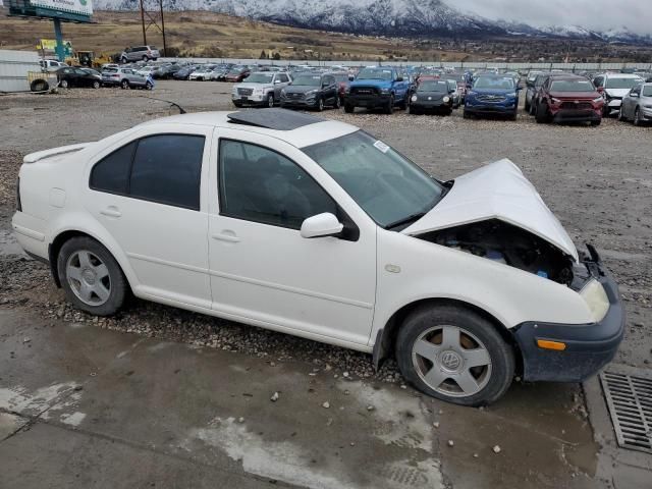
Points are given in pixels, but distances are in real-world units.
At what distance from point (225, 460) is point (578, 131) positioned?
16437 mm

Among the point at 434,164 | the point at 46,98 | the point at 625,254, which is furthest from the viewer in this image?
the point at 46,98

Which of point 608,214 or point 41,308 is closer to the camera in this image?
point 41,308

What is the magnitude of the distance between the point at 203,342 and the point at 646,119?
699 inches

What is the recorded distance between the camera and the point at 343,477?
2777 millimetres

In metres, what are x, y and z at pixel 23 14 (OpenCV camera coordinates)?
(-27.53, -20.93, 49.84)

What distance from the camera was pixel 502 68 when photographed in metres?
68.1

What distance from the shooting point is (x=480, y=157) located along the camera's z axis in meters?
11.9

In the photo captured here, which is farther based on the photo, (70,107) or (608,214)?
(70,107)

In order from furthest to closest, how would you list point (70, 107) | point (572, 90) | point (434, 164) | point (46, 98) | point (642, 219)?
point (46, 98) > point (70, 107) > point (572, 90) > point (434, 164) > point (642, 219)

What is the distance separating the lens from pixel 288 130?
367cm

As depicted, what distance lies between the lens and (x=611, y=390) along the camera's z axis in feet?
11.6

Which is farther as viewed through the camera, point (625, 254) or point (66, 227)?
point (625, 254)

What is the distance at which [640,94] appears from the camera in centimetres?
1794

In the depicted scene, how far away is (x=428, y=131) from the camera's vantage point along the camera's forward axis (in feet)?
53.2

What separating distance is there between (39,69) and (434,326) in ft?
123

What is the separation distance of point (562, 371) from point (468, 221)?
3.26 ft

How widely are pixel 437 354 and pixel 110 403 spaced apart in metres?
2.00

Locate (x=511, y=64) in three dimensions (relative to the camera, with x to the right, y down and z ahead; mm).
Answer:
(25153, -24326, 74000)

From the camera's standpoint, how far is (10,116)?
1886 centimetres

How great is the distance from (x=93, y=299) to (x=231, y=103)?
2212 centimetres

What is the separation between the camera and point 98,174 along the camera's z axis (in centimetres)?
407

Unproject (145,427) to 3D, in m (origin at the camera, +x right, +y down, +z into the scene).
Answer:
(-1.03, 1.04, 3.11)
